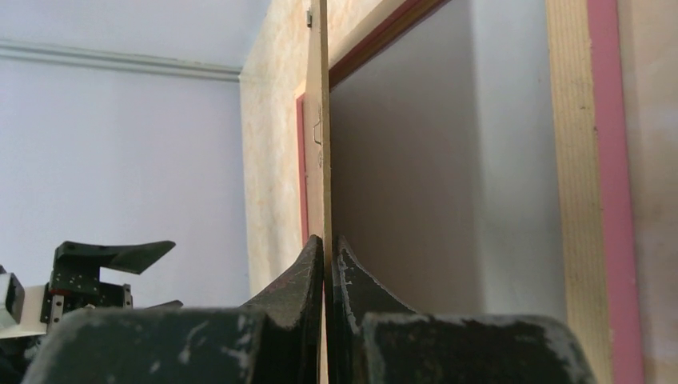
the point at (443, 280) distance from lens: 22.3 cm.
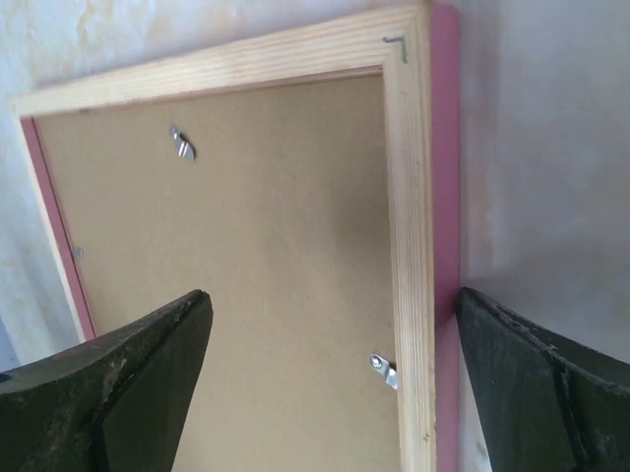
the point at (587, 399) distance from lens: 6.8 cm.
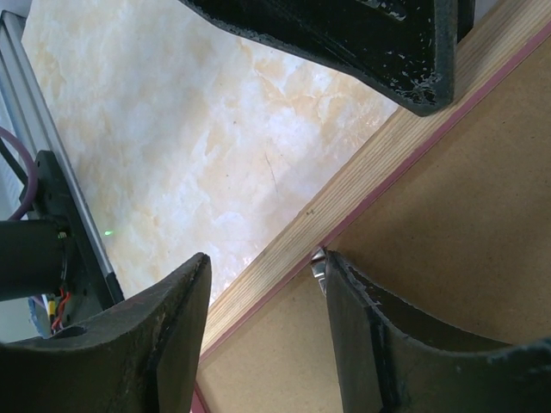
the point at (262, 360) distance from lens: 18.0 cm.
